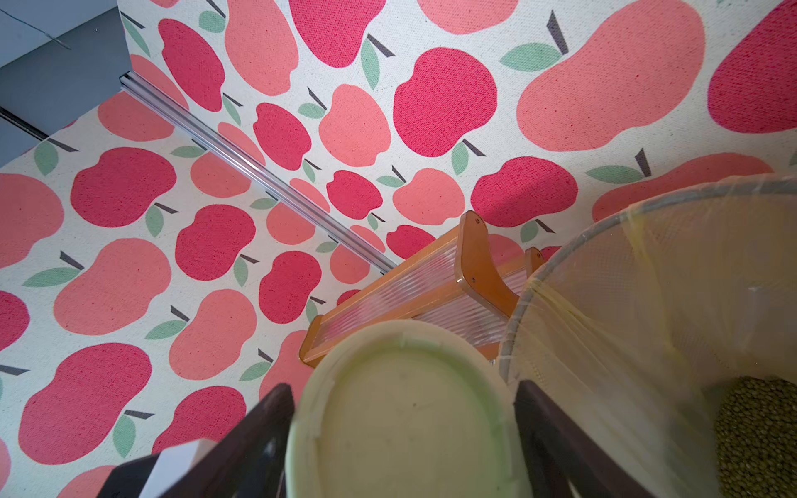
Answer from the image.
In the left-right direction, how far is the pale green lid from the fingers? Reply in plain English. Answer: From here, 0.001 m right.
